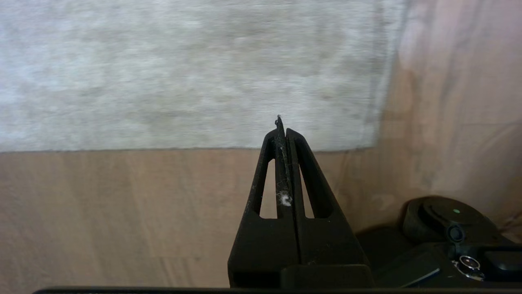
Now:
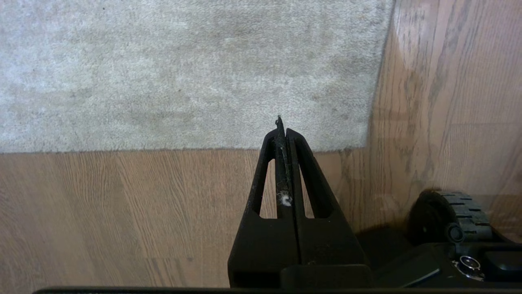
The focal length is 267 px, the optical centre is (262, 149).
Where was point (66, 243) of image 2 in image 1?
[74, 242]
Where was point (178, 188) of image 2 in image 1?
[188, 188]
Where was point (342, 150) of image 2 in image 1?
[352, 150]
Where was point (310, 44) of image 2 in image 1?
[323, 44]
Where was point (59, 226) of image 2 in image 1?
[67, 225]
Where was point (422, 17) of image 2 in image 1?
[435, 17]
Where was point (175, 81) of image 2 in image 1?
[187, 80]
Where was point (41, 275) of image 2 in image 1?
[48, 274]
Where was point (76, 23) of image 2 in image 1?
[89, 22]
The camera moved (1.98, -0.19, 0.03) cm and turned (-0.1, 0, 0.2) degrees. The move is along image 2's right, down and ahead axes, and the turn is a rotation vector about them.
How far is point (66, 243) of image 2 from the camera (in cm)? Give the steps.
In image 1: (74, 242)
Lens distortion: small
Corrected for the turn = (74, 242) rotated by (0.1, 0, -0.2) degrees = (74, 242)
Shift in x = 74 − 66 = 8 px, too small to triangulate
Depth ≈ 61.4 cm
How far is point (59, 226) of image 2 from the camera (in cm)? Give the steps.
In image 1: (67, 225)
Lens distortion: small
Corrected for the turn = (67, 225) rotated by (0.1, 0, -0.2) degrees = (67, 225)
Shift in x = 67 − 59 = 8 px, too small to triangulate
Depth ≈ 59.6 cm
